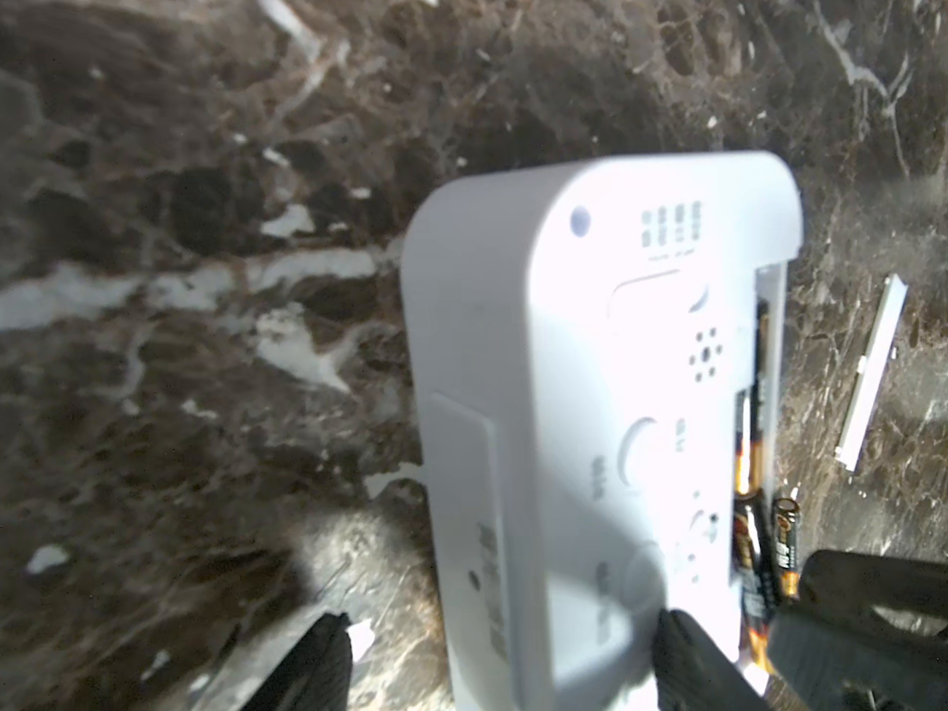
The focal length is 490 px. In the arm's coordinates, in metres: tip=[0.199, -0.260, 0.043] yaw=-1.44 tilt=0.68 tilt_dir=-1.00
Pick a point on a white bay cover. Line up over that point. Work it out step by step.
White bay cover: at (873, 376)
Spot straight below the gripper: (494, 632)
Offset right in the image ≈ 0.264 m
Offset up in the image ≈ 0.005 m
Image right, in the arm's axes = (cos(yaw), sin(yaw)) = (cos(-1.44), sin(-1.44)) = (0.130, -0.991)
Image up, in the arm's axes = (-sin(yaw), cos(yaw)) = (0.991, 0.130)
Move = offset right × image right + offset up × image up = 0.264 × (0.130, -0.991) + 0.005 × (0.991, 0.130) = (0.039, -0.261) m
Target = tip + move = (0.199, -0.260) + (0.039, -0.261) = (0.238, -0.521) m
Length of the move = √(0.039² + (-0.261)²) = 0.264 m
Lined up before the move (within 0.02 m)? 0.264 ≥ 0.02, so no
